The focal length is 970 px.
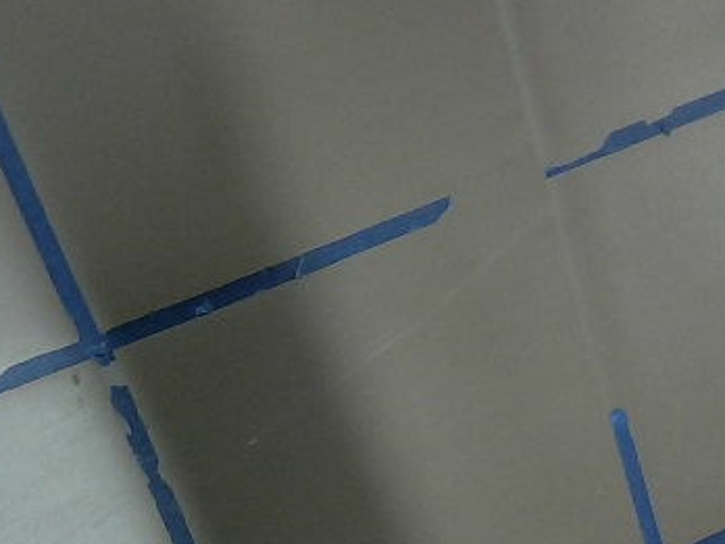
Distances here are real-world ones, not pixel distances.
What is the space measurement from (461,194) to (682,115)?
12.6 centimetres

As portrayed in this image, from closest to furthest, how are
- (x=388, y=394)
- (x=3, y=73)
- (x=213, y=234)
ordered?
(x=3, y=73) → (x=213, y=234) → (x=388, y=394)

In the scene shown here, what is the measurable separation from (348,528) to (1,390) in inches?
7.40

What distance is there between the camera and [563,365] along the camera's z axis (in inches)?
20.33

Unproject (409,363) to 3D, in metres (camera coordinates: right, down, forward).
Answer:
(0.024, 0.047, 0.493)

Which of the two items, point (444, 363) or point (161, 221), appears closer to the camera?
point (161, 221)

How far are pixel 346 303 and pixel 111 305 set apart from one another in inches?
4.49

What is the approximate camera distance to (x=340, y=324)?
48.0 centimetres

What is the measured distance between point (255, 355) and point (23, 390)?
110 millimetres

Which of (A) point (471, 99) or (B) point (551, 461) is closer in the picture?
(A) point (471, 99)

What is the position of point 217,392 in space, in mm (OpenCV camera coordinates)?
(-71, 59, 467)

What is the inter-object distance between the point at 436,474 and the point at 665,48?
24.6 cm

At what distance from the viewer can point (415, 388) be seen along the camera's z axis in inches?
19.50

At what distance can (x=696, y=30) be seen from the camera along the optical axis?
1.678 feet

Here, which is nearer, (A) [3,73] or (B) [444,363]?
(A) [3,73]

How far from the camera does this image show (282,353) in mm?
474

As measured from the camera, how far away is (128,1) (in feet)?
1.43

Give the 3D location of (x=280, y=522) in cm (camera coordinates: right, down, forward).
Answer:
(-4.2, 12.8, 48.5)

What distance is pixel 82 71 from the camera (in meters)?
0.43

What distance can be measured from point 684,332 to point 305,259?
216 millimetres

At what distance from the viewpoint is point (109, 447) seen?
456 mm

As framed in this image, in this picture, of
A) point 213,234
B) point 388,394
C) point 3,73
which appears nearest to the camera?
point 3,73

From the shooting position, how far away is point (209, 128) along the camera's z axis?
45.1 cm
